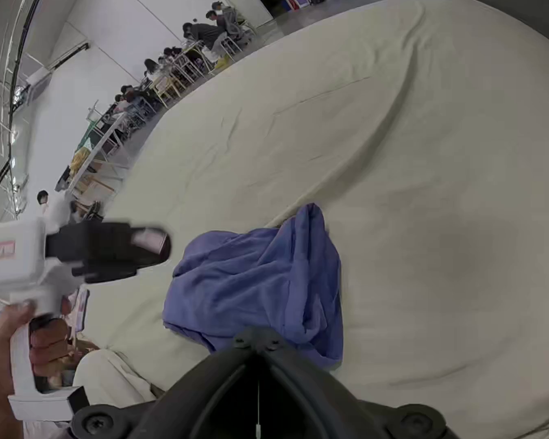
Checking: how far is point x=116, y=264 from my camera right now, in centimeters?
17.4 centimeters.
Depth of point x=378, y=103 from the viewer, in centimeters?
36.8 centimeters.
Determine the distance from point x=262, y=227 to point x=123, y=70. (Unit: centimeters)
955.1 centimeters.
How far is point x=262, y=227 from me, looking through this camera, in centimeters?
35.8 centimeters.
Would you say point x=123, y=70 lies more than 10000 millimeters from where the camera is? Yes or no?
No.
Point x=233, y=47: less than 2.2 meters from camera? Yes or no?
No.
